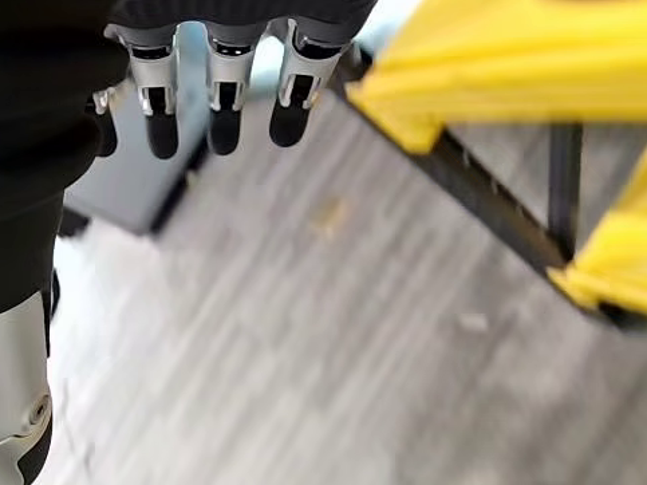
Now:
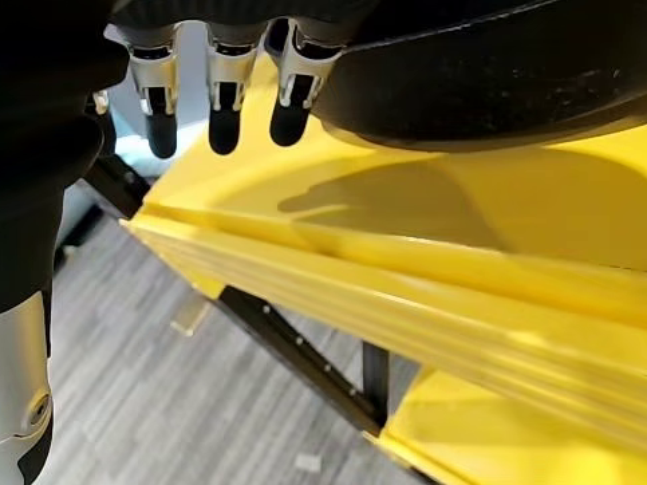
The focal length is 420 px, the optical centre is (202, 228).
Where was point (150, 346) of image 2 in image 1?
[290, 245]
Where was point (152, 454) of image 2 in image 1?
[310, 332]
